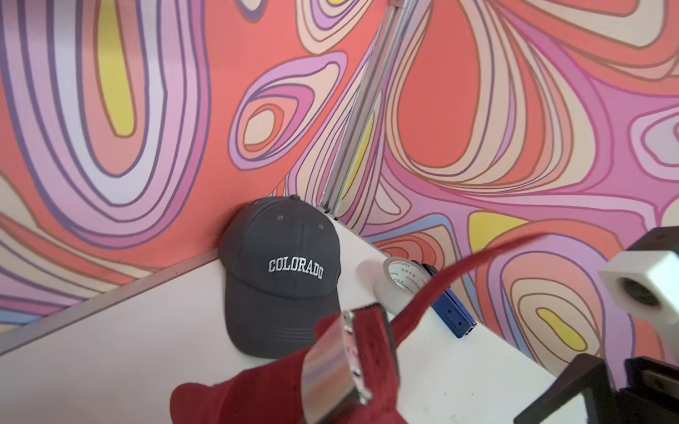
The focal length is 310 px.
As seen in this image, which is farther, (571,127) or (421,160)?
(421,160)

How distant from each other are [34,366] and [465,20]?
2.397 ft

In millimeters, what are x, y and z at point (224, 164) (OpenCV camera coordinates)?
(-171, -65, 448)

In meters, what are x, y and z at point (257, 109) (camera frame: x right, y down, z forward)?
(-0.122, -0.143, 0.454)

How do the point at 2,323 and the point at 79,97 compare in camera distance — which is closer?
the point at 79,97

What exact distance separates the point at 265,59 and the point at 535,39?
0.425 m

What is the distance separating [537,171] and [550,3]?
240 mm

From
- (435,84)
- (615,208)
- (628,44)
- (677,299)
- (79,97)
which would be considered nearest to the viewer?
(677,299)

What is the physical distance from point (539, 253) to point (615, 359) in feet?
0.677

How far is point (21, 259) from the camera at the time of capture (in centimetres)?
28.8

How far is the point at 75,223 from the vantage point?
1.034 feet

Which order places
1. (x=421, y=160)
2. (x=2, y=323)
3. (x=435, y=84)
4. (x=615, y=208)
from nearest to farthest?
(x=2, y=323) → (x=615, y=208) → (x=435, y=84) → (x=421, y=160)

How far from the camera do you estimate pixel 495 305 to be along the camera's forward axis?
2.042ft

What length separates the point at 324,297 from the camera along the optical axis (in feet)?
1.432

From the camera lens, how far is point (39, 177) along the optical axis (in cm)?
27.2

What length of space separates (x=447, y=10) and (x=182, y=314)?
0.629 m

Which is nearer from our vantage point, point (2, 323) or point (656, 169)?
point (2, 323)

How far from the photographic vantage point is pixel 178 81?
1.114 ft

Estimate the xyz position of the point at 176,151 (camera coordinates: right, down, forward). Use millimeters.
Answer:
(-204, -70, 377)

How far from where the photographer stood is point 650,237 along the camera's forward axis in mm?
191

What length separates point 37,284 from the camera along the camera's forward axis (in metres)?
0.310

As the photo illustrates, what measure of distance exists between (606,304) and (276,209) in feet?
1.862

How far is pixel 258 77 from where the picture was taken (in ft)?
1.411
